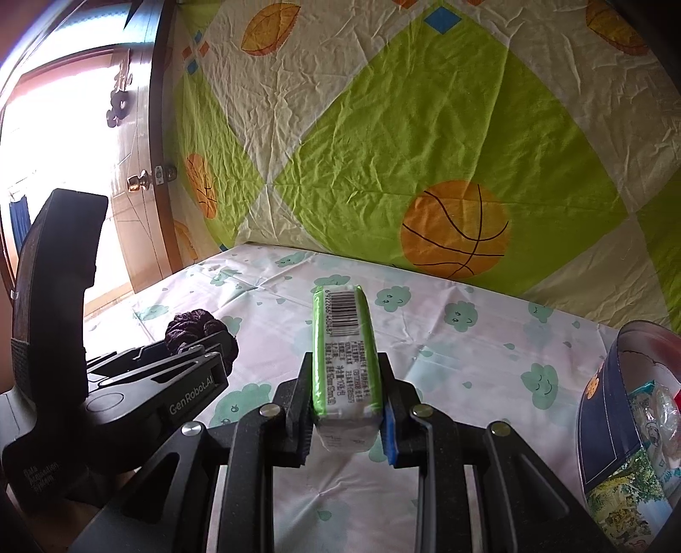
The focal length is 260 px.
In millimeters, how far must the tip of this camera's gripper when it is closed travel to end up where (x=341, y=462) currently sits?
79

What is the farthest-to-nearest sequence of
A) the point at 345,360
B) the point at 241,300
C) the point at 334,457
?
the point at 241,300 > the point at 334,457 > the point at 345,360

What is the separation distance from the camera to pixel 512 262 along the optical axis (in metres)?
0.29

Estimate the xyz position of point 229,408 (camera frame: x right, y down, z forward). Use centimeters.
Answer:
(-9.4, 9.6, 18.7)

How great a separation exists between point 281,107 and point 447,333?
1.346 feet

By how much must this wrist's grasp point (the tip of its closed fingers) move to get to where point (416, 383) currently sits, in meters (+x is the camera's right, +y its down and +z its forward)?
(0.062, 0.042, 0.081)

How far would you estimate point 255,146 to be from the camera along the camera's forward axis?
39.7 cm

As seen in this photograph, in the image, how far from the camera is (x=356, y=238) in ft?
1.31

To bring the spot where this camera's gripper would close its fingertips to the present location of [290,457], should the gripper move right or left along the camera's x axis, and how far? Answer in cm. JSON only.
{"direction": "left", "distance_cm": 1.7}

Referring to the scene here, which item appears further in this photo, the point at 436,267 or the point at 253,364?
the point at 436,267

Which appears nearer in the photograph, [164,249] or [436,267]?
[436,267]

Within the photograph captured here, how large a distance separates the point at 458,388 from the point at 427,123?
0.29 meters

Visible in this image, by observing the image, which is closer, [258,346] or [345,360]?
[345,360]

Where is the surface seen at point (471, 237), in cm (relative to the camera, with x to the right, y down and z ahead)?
(16.4, -7.2, 30.3)

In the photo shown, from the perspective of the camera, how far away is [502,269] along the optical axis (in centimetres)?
31.1

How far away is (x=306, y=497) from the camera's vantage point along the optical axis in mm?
125

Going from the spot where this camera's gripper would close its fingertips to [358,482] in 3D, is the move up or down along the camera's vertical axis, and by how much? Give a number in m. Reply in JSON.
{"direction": "down", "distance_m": 0.084}

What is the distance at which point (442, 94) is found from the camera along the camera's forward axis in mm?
226

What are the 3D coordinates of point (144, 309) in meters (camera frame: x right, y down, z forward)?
(-0.311, 0.026, 0.323)

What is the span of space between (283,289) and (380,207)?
179mm

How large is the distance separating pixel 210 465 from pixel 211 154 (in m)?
0.59

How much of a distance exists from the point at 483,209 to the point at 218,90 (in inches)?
21.48

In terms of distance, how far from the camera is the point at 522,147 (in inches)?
8.23

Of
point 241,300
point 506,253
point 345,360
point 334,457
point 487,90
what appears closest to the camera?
point 345,360

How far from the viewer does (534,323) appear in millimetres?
268

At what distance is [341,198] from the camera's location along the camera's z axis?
371mm

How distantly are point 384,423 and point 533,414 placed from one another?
0.18 metres
